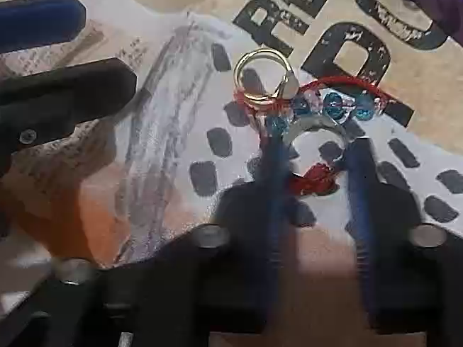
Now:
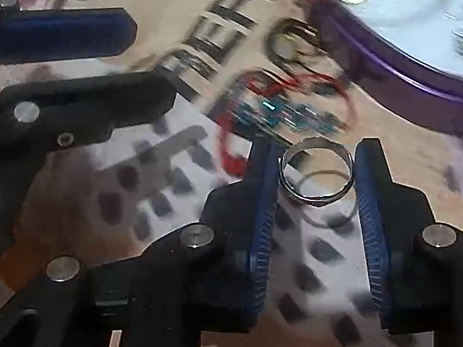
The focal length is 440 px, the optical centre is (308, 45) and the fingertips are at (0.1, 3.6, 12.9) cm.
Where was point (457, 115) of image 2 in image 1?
out of view
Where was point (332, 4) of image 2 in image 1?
out of view
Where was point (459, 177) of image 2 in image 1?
out of view
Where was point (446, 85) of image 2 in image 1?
out of view
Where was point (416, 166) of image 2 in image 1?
out of view
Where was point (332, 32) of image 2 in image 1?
out of view
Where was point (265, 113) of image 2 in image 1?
[363, 67]
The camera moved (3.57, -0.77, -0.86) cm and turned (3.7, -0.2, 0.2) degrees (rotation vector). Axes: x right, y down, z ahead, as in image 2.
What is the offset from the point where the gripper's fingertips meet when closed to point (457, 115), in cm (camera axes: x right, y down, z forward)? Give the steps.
Same point in image 1: out of view, so can't triangulate
Depth ~ 14.4 cm
Right of the camera ~ 5.1 cm
Down from the camera ~ 2.4 cm
From the fingertips = (right, down, depth) - fingertips = (5.1, 2.4, 14.4) - (0.1, 3.6, 12.9) = (5.0, -1.2, 1.5) cm
Would the fingertips close on that exact spot? no
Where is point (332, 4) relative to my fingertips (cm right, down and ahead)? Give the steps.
Same point in image 1: out of view, so can't triangulate
Depth ~ 15.3 cm
Right of the camera = (x - centre x) * depth / focal length = (332 - 308) * 15.3 / 440 = 0.8 cm
Down from the camera = (y - centre y) * depth / focal length = (4 - 45) * 15.3 / 440 = -1.4 cm
From the fingertips = (right, down, depth) - fingertips = (0.8, -1.4, 15.3) - (0.1, 3.6, 12.9) = (0.7, -5.0, 2.4) cm
Would the fingertips close on that exact spot? no
